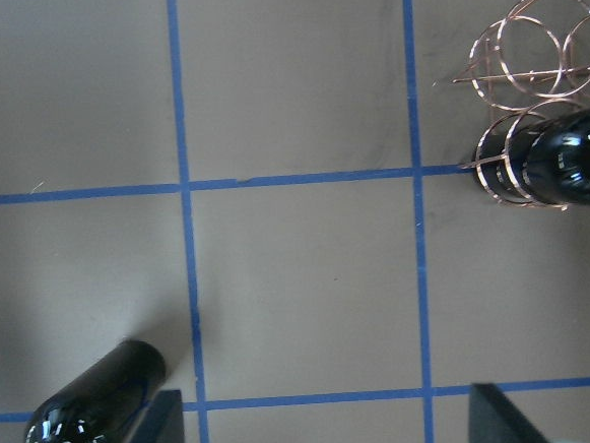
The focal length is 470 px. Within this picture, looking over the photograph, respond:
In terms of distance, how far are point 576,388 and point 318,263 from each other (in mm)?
314

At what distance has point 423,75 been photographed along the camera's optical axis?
489 millimetres

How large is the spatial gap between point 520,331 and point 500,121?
0.741 ft

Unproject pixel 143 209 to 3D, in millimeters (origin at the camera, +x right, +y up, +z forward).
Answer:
(-161, 12, 497)

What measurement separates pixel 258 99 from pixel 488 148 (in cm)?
23.7

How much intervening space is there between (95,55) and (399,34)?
31.6cm

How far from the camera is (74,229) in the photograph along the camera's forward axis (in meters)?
0.498

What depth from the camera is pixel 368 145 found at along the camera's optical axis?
49.4 centimetres

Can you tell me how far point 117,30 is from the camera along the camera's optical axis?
485 mm

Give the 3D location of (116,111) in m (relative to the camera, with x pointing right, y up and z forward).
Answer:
(-0.187, 0.116, 0.490)

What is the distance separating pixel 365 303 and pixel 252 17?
32.2cm

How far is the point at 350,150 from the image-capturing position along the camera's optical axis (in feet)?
1.621

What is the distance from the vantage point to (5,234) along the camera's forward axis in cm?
49.7

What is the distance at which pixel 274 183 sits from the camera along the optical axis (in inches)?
19.52

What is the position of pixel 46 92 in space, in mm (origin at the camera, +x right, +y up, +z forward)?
(-261, 135, 488)

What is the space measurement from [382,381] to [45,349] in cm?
36.8

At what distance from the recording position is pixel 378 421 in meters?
0.513

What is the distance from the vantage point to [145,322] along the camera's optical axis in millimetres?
505
